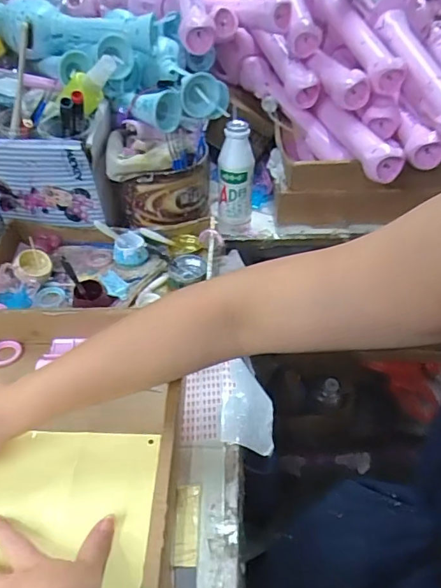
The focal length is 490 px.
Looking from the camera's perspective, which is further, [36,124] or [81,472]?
[36,124]

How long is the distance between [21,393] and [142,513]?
144mm

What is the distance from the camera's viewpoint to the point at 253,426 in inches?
19.23

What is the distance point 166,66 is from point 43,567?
63.1 centimetres

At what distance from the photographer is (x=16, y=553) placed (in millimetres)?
357

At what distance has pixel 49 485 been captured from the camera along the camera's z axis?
1.380 feet

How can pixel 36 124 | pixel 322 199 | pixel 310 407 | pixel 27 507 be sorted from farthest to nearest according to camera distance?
pixel 310 407
pixel 322 199
pixel 36 124
pixel 27 507

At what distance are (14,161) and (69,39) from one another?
0.190 meters

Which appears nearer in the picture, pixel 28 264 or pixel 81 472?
pixel 81 472

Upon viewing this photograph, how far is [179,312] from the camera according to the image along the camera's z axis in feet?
1.271

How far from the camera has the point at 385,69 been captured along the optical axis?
65.9 centimetres

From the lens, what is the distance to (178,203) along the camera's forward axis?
66.2cm

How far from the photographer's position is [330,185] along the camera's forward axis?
2.257ft

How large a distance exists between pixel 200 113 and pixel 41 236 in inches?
10.86

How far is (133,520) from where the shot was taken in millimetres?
406

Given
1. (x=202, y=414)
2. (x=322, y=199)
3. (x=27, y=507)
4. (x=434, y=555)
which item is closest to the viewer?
(x=434, y=555)

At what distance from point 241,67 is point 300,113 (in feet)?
0.485

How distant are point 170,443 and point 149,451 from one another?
0.175 ft

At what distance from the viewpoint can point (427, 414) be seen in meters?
1.063

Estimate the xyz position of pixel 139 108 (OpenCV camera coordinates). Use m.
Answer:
(-0.103, -0.236, 0.624)

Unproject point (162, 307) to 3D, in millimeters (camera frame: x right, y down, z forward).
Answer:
(-47, 11, 393)

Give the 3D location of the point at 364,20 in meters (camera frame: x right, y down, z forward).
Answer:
(0.217, -0.413, 0.752)

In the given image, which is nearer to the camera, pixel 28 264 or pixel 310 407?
pixel 28 264
